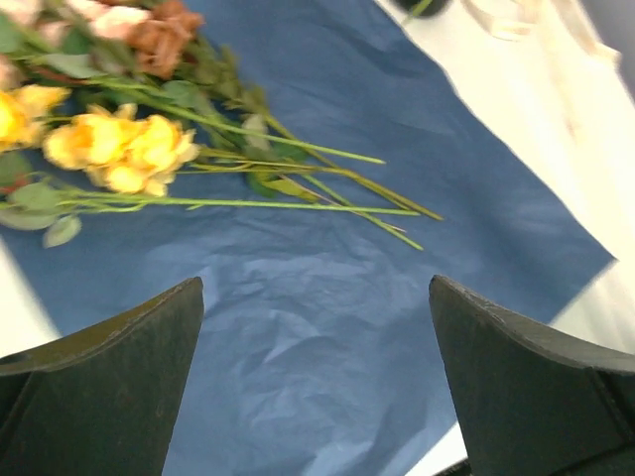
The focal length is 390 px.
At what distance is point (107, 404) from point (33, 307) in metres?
0.301

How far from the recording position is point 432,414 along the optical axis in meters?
0.371

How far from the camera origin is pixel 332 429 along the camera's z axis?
0.343 meters

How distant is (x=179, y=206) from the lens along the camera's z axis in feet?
1.213

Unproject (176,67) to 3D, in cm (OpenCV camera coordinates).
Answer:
(-13.8, -16.5, 36.6)

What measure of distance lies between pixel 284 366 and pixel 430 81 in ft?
1.340

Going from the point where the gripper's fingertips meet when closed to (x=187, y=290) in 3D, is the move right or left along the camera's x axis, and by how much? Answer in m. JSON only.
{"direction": "left", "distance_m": 0.044}

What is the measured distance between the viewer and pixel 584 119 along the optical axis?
60.1 centimetres

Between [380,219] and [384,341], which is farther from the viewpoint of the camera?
[380,219]

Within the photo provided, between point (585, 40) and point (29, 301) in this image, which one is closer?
point (29, 301)

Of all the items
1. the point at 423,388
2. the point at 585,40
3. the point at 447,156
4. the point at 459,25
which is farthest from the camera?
the point at 585,40

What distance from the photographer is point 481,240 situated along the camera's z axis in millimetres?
466

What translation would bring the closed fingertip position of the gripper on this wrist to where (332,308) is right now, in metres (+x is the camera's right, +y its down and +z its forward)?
(0.014, 0.050, 0.237)

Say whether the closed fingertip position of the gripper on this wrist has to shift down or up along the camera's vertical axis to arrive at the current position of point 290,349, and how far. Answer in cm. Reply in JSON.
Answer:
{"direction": "down", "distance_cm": 8.3}

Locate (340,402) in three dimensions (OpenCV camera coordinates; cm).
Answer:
(1.8, 14.8, 35.5)

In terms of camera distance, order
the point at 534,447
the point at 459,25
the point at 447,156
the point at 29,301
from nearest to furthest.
the point at 534,447, the point at 29,301, the point at 447,156, the point at 459,25

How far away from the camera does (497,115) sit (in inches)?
21.48

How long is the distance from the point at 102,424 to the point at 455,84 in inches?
22.66

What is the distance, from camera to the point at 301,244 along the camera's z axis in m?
0.397

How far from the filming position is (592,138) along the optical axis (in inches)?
23.33

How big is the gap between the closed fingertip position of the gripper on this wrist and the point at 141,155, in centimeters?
23.9

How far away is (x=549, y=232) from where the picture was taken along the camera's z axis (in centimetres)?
48.6

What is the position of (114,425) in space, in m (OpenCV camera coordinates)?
(-0.046, 0.041, 0.086)

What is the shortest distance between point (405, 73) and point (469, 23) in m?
0.183

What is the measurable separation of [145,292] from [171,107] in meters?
0.175

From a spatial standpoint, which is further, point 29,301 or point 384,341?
point 384,341

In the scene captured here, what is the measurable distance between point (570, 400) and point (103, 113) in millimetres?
361
